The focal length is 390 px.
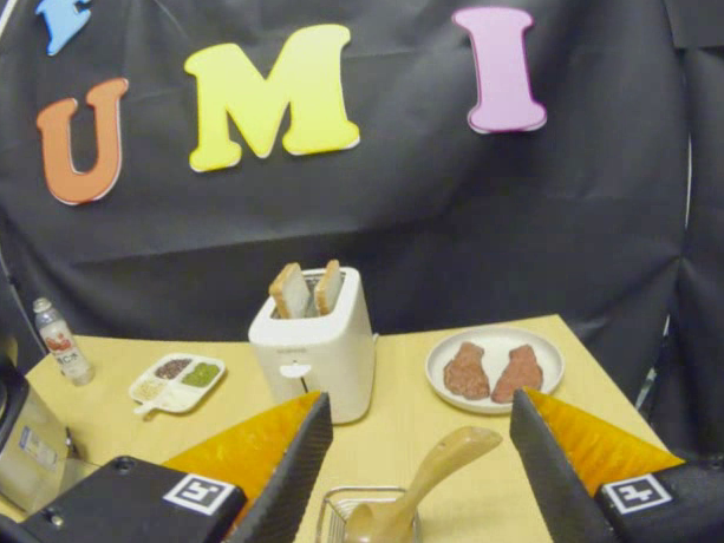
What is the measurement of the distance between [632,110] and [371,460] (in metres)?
0.88

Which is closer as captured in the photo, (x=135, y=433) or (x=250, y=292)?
(x=135, y=433)

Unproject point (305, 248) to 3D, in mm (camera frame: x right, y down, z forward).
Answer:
(-115, -51, 765)

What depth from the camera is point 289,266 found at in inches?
21.73

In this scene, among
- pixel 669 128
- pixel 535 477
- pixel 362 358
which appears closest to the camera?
pixel 535 477

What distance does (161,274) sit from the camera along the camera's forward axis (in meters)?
0.79

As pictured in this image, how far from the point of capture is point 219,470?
0.283 ft

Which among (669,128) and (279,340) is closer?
(279,340)

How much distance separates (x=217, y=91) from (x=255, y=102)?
9.5 cm

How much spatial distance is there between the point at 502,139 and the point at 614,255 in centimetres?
38.9

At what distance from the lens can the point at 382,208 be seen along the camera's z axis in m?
0.73

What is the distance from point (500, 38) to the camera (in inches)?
23.39

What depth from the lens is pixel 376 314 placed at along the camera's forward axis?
2.653ft

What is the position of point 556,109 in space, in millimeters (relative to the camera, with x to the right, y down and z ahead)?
(386, -374, 632)

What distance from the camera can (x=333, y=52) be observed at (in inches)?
25.47

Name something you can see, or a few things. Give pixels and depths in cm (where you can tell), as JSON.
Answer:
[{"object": "bottle", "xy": [63, 341]}, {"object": "wooden spoon", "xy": [437, 464], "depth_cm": 20.5}]

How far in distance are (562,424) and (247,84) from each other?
2.667 ft

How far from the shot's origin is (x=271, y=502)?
7.6 cm
